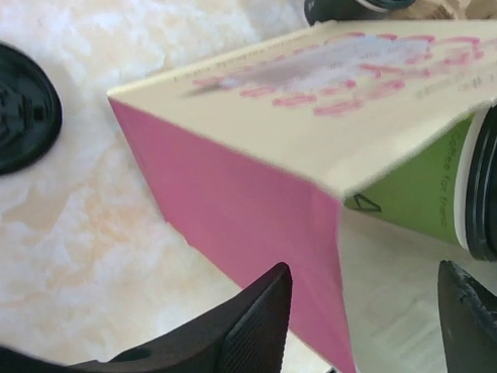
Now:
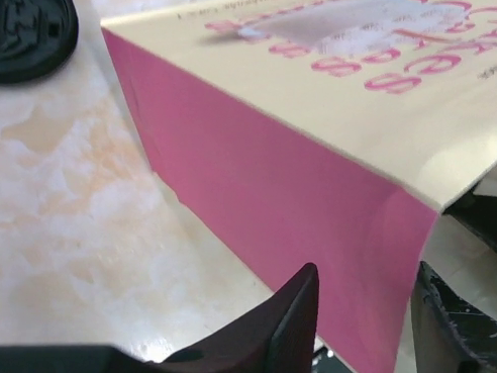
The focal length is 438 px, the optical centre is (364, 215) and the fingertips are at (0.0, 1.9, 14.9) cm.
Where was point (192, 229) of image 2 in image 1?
[195, 278]
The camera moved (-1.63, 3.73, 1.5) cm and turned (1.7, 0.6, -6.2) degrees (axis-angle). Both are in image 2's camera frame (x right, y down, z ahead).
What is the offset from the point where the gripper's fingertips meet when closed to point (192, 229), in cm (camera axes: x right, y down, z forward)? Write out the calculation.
Same point in image 1: (195, 278)
Lens distortion: small
With the camera's turn undone = (195, 278) rotated by (-1.7, -0.6, 6.2) degrees = (182, 273)
Parallax in y = 273 - 229 = 44 px
Pixels from centre = 273 - 215 = 58 px
Depth = (focal length · move down - pixels from centre · move ahead) / parallax = (438 · 3.73 - 58 · 1.5) / 44 = (1633.74 - 87) / 44 = 1546.74 / 44 = 35.2 cm
Right of the camera = (x - centre x) · depth / focal length = (192 - 364) · 35.2 / 438 = -13.8 cm
Down from the camera = (y - centre y) · depth / focal length = (229 - 215) · 35.2 / 438 = 1.1 cm
Offset = (right, down, depth) - fingertips = (-13.8, 1.1, 35.2) - (0.0, 1.9, 14.9) = (-13.8, -0.8, 20.3) cm
Between the fingers? no
